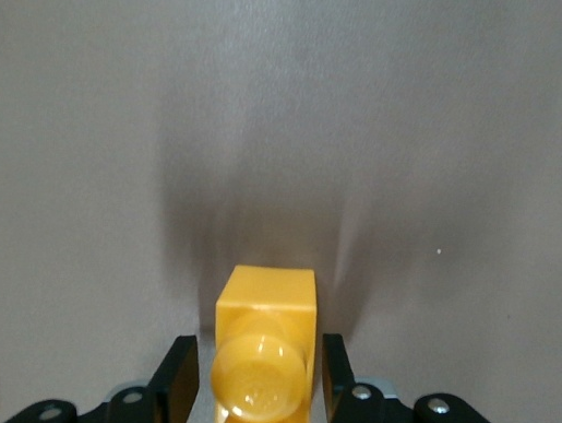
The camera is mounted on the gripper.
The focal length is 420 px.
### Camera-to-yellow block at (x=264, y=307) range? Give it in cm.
13.0 centimetres.

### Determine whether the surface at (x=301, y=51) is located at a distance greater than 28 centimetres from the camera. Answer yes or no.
No.

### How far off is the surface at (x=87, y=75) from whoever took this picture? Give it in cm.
15.4 centimetres.

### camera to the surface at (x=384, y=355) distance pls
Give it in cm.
16.5 centimetres.

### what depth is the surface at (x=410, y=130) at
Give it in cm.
15.1 centimetres.

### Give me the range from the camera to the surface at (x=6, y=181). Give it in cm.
16.2 centimetres.

